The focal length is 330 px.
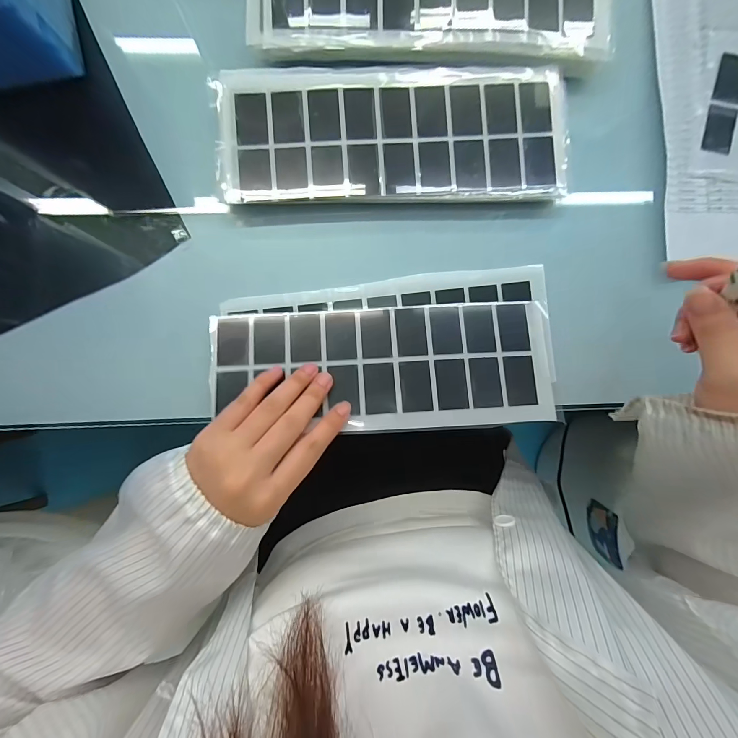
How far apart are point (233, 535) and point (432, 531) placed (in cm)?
17.8

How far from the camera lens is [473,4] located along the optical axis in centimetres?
25.9

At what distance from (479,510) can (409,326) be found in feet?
0.646

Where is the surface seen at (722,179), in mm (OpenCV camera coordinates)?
(309, -166, 289)

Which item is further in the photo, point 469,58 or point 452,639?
point 469,58

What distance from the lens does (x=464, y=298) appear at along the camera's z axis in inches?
11.00

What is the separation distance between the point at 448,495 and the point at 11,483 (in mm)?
1197

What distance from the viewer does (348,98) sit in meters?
0.265

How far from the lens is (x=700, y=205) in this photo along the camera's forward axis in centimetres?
28.9

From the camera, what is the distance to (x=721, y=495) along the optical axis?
0.216 metres

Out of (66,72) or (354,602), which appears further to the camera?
(66,72)

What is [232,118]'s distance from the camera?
10.29 inches

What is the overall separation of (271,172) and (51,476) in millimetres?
1255

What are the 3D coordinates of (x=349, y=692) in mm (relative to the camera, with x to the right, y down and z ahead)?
(-11, 180, 184)

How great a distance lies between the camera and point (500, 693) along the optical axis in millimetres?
178

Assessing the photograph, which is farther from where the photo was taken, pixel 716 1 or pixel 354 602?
pixel 716 1

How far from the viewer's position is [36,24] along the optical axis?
0.230 metres

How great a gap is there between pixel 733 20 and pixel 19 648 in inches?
29.30

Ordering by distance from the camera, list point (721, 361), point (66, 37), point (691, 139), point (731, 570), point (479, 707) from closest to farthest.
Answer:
point (479, 707) → point (721, 361) → point (731, 570) → point (66, 37) → point (691, 139)

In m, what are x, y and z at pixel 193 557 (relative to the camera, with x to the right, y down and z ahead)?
(-0.106, 0.114, 0.199)

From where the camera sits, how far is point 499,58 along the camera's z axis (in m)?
0.264

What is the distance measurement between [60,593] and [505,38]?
1.715ft

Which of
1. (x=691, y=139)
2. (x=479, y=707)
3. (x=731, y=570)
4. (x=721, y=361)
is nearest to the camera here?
(x=479, y=707)
